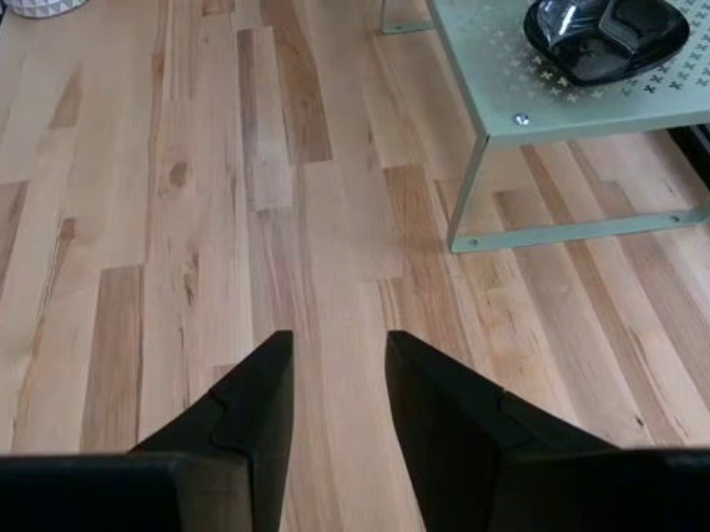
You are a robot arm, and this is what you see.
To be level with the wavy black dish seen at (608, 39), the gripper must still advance 223mm.
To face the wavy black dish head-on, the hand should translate 175mm right and 83mm up.
